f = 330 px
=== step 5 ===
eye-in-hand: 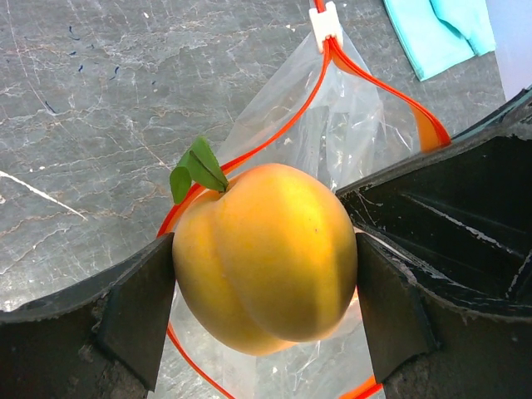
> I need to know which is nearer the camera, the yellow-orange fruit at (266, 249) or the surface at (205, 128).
The yellow-orange fruit at (266, 249).
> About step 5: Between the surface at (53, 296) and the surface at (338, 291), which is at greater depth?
The surface at (338, 291).
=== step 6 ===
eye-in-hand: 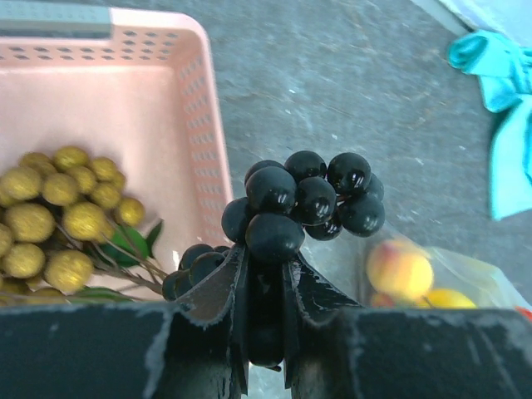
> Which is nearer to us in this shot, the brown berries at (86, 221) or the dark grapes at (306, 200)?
The dark grapes.
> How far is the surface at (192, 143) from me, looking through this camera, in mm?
308 millimeters.
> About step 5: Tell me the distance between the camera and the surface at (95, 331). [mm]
77 millimeters.
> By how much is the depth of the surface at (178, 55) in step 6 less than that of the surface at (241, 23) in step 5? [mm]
72 millimeters.
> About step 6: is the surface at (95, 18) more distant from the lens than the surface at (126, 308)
Yes.
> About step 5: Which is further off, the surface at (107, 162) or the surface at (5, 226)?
The surface at (107, 162).
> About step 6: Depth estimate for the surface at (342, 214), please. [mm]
132 millimeters.
